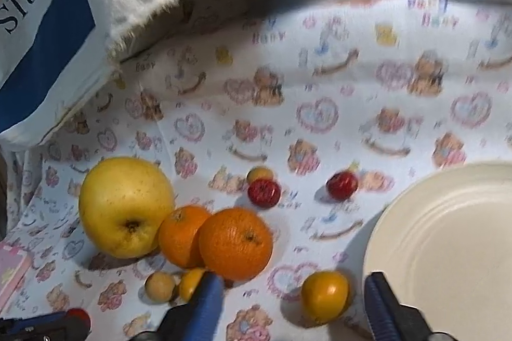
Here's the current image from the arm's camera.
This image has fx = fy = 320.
The true width of the small orange fruit seen at <235, 243> is 4.8 cm.
Of the speckled yellow apple seen at <126, 195> and the plate seen at <510, 259>, the camera is farther from the speckled yellow apple.
